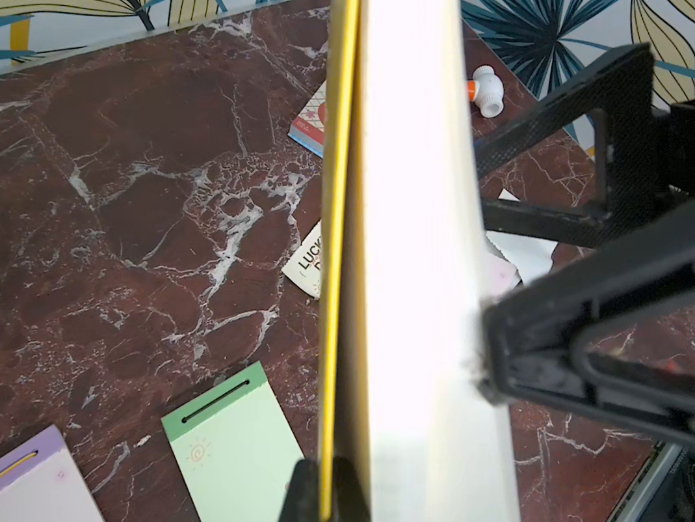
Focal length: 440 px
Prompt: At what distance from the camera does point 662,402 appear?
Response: About 7.5 centimetres.

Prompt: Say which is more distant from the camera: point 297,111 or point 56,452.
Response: Point 297,111, it's more distant.

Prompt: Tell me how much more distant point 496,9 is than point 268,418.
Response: Just about 37.7 centimetres.

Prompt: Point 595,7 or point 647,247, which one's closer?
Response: That's point 647,247.

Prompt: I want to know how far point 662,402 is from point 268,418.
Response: Around 34.9 centimetres.

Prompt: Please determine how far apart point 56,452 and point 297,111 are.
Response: Roughly 41.5 centimetres.

